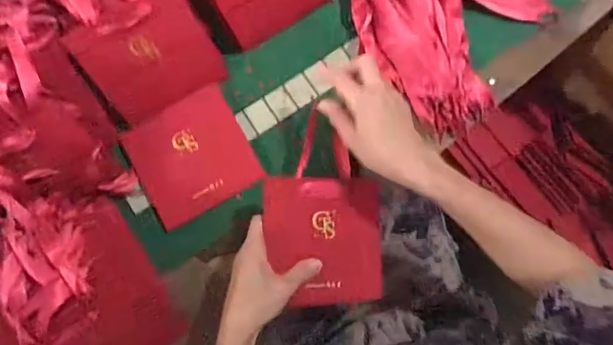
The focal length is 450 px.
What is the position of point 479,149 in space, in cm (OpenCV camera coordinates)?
(31.0, -4.2, 81.5)

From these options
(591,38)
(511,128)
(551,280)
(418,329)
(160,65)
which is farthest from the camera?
(511,128)

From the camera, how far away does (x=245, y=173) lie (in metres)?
0.570

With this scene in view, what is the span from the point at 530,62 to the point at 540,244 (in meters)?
0.382

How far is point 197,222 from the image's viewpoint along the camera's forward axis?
0.571m

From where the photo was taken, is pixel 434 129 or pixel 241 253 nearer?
pixel 241 253

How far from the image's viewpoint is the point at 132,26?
20.42 inches

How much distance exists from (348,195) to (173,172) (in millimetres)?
220

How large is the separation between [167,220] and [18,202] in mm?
160

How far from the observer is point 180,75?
55.3cm

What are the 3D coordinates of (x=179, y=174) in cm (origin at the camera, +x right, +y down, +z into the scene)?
(-15.9, 0.3, 56.7)

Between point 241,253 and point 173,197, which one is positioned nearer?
point 241,253

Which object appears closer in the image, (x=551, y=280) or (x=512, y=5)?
(x=551, y=280)

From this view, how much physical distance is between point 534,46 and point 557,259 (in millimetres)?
394

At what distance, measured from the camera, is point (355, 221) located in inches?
20.54

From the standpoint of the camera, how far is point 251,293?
457mm

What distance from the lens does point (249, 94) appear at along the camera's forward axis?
586 mm

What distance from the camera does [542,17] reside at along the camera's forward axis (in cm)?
57.8

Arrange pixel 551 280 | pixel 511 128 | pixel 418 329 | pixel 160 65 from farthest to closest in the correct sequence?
1. pixel 511 128
2. pixel 418 329
3. pixel 160 65
4. pixel 551 280

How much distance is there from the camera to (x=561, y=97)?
0.797 m

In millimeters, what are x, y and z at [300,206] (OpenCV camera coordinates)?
(-7, 38, 499)

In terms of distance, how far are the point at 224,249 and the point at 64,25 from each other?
0.317 meters

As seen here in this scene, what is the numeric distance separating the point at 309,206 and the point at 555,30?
0.463 m
